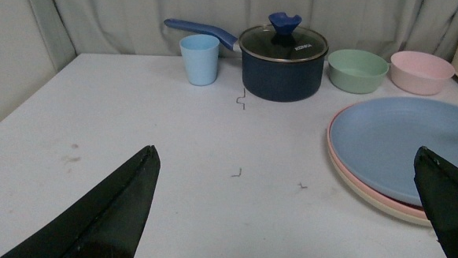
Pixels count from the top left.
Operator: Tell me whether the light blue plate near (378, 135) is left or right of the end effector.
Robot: Right for the light blue plate near (378, 135).
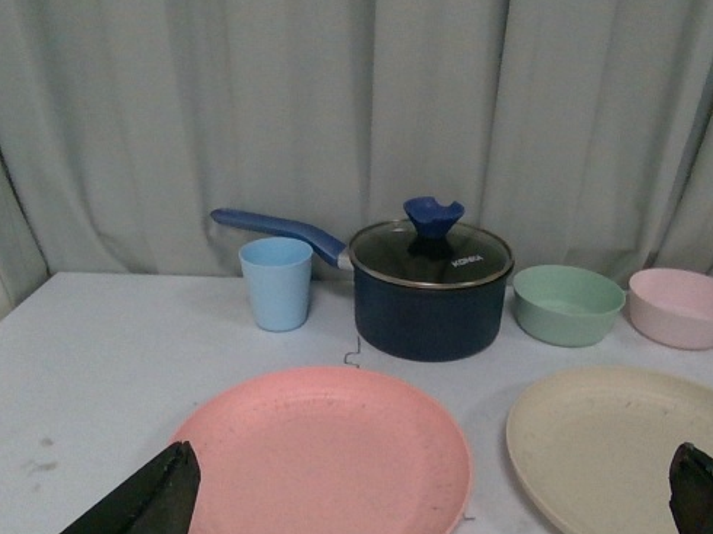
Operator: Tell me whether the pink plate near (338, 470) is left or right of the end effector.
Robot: Left for the pink plate near (338, 470).
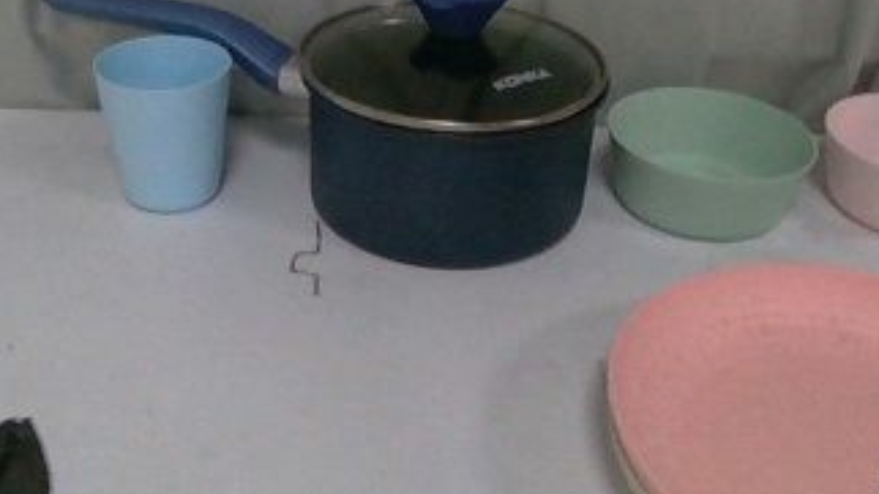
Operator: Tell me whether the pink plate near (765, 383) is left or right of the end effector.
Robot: Right for the pink plate near (765, 383).
